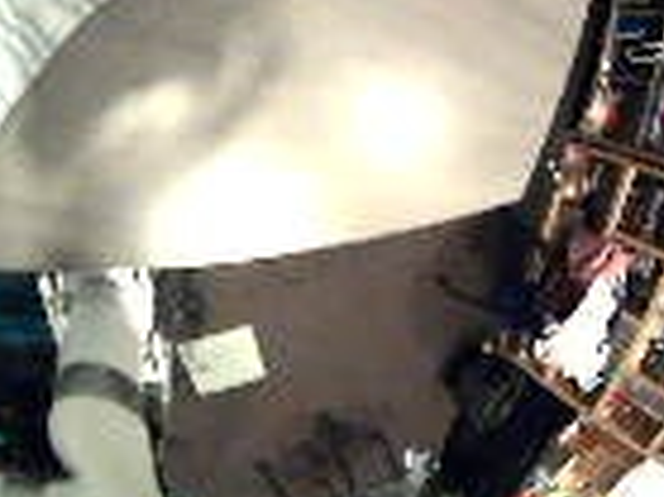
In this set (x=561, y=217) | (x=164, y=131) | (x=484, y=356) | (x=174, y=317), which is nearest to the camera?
(x=164, y=131)

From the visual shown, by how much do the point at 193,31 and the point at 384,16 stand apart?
17.5 cm

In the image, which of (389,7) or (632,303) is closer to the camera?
(389,7)

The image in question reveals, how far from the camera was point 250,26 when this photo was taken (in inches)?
10.40

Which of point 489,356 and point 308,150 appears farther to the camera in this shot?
point 489,356

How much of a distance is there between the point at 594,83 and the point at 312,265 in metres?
1.715

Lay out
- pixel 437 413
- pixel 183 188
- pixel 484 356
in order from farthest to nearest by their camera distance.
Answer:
pixel 437 413 > pixel 484 356 > pixel 183 188

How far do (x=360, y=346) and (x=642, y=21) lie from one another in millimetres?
2259

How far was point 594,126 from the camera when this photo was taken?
1.501 m

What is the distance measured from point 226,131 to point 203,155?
0.029 metres

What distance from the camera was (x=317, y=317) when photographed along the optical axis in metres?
1.556

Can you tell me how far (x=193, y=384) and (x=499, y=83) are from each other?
5.027 feet

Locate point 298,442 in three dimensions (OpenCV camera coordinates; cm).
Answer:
(-22.0, 102.4, 191.2)

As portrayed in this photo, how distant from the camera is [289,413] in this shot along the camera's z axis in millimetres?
1772

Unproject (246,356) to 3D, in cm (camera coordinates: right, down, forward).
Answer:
(-34.9, 43.0, 149.3)

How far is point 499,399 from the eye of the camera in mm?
1842

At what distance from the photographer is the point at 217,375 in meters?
1.488

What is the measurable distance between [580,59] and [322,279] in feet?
5.916

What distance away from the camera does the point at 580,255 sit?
3.908ft

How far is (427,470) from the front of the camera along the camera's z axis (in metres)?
2.695

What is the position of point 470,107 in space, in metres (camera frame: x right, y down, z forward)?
(0.162, -0.166, 0.383)

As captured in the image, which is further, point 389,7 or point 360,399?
point 360,399

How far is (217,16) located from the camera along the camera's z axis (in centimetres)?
25.2
